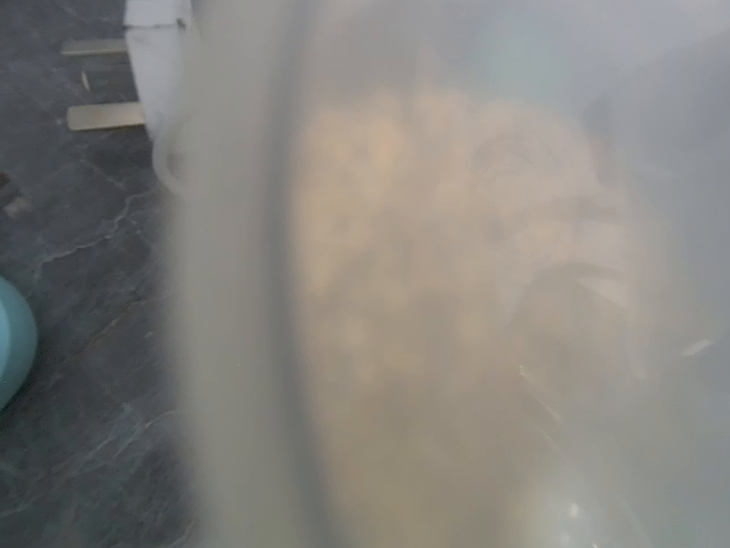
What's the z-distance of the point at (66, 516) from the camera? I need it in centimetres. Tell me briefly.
Estimated at 10.6 centimetres.
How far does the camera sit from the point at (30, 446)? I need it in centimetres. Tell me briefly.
Estimated at 10.4 centimetres.
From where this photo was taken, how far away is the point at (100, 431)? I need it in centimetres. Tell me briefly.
Depth: 11.1 centimetres.
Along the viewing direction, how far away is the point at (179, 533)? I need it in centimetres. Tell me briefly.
Depth: 11.6 centimetres.
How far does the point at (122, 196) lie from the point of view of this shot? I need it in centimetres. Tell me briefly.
I'd estimate 11.8 centimetres.
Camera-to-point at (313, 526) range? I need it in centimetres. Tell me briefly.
Maybe 13.1 centimetres.
